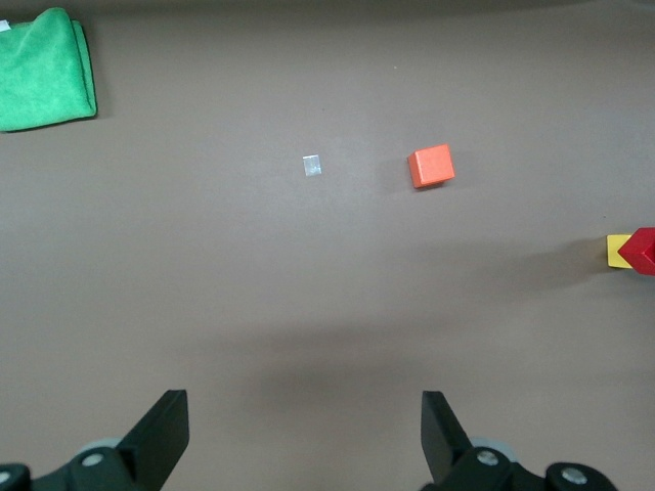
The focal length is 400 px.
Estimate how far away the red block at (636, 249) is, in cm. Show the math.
Actual size ≈ 5.9 cm
Opposite edges: (636, 230), (636, 271)
Size in the image = 271 − 230 = 41 px
Distance from the camera = focal length × actual size / size in the image = 400 × 5.9 / 41 = 57.6 cm
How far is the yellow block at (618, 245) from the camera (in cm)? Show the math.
Actual size ≈ 5.1 cm
Opposite edges: (618, 234), (619, 267)
Size in the image = √((619 − 618)² + (267 − 234)²) = 33 px
Distance from the camera = focal length × actual size / size in the image = 400 × 5.1 / 33 = 61.8 cm
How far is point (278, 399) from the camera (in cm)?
62.3
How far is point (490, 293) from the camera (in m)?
0.621
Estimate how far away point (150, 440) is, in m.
0.119
